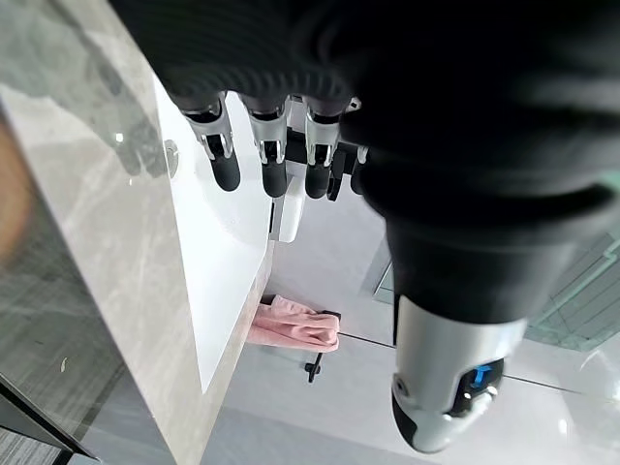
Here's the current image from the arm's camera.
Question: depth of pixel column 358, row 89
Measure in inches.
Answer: 2.5 in

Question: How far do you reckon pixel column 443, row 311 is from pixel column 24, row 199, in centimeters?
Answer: 16.5 cm

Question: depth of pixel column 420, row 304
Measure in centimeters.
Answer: 9.3 cm

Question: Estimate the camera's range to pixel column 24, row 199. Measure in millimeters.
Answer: 126 mm

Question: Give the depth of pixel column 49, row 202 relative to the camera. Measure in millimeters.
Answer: 130 mm

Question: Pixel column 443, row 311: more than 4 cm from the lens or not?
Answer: Yep

